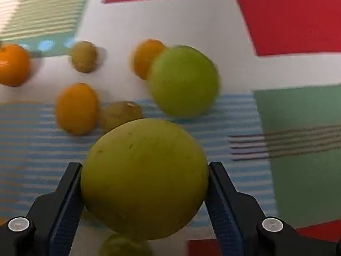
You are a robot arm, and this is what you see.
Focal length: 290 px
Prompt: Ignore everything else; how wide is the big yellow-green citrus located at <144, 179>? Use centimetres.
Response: ~4.7 cm

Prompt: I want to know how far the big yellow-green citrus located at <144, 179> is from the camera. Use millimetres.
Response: ~93 mm

